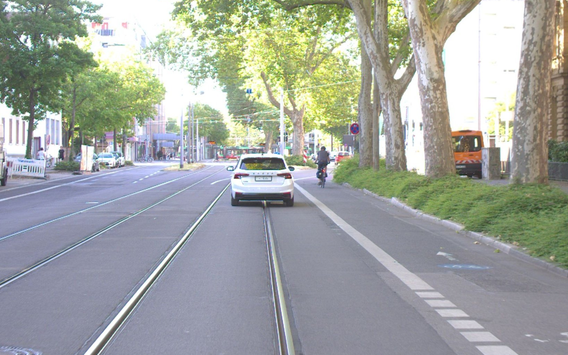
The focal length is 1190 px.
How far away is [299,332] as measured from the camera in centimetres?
1006

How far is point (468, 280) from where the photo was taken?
47.1 feet

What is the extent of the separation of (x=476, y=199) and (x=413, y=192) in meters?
8.26

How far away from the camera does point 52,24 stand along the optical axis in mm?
67166

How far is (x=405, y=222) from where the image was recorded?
26.5 m

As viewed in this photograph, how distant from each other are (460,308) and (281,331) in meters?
2.38

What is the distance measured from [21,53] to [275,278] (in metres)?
55.2

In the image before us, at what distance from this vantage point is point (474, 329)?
10343mm

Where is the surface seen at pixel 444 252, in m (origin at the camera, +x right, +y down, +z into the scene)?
(2.50, 1.17, 18.58)

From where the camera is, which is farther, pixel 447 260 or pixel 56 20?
pixel 56 20

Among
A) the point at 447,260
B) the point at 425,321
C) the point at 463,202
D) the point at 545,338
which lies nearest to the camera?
the point at 545,338

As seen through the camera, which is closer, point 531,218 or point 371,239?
point 531,218

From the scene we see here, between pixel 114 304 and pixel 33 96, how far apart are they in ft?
199

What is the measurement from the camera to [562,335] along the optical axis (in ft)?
32.9

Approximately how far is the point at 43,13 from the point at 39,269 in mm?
56884

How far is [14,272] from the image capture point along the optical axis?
579 inches

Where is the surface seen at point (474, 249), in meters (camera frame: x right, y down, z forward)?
(3.10, 1.16, 19.36)

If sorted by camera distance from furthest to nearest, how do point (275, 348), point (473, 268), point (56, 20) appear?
1. point (56, 20)
2. point (473, 268)
3. point (275, 348)

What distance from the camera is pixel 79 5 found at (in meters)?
67.9

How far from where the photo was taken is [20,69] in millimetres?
66541

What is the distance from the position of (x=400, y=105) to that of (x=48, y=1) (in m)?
30.3

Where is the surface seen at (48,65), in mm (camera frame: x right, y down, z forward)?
(-13316, -6272, 67097)

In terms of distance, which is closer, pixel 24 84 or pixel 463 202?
pixel 463 202
